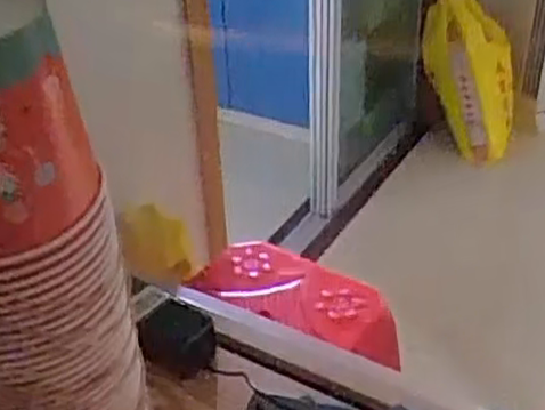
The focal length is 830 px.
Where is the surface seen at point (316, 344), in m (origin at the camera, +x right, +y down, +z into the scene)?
(0.048, 0.154, 0.913)

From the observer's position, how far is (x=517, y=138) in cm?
273.9

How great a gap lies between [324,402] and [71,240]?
0.34 m

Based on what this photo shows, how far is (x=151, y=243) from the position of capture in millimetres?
1427

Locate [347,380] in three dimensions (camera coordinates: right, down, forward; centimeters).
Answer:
(7.7, 18.1, 84.9)

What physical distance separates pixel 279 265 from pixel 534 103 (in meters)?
1.73

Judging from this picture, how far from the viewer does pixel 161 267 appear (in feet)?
4.63

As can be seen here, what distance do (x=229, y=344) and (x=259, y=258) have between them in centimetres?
41.7

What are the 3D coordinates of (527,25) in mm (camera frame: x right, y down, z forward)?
(767, -536, 2551)

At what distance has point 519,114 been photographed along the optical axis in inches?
106.09

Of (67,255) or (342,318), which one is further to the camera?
(342,318)

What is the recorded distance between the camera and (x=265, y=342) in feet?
2.91

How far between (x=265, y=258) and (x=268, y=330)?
368mm

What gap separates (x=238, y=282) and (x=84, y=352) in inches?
26.00

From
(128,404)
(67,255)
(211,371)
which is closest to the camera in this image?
(67,255)

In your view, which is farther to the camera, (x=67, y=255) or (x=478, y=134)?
(x=478, y=134)

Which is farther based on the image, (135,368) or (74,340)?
(135,368)

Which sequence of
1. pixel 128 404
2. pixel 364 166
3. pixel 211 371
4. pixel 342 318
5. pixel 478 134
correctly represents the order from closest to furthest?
pixel 128 404 < pixel 211 371 < pixel 342 318 < pixel 364 166 < pixel 478 134

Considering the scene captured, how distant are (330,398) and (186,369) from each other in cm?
14.6

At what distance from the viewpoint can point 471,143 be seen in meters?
2.78

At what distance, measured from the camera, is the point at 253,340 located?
0.88 metres

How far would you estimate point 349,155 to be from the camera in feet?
8.31

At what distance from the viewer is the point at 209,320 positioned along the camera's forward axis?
866 mm
